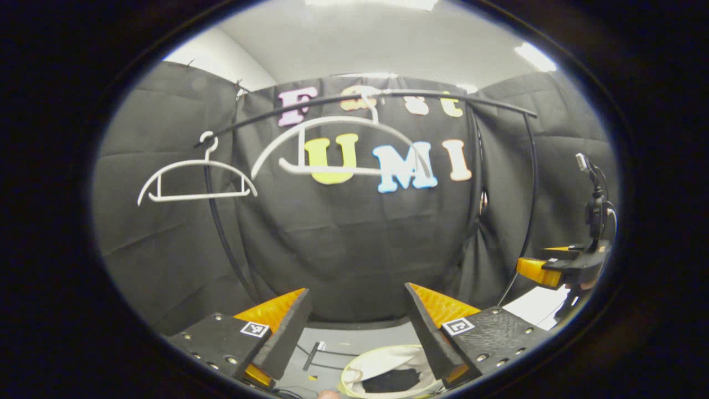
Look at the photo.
Input: How far does the camera sit from pixel <410, 276> (millimeters)?
Output: 739 mm
Input: From this vantage point, how far off is pixel <324, 257> (millimeters)?
Output: 695 mm
Input: Quick one: depth of pixel <252, 203> (millimeters)?
Output: 666 mm
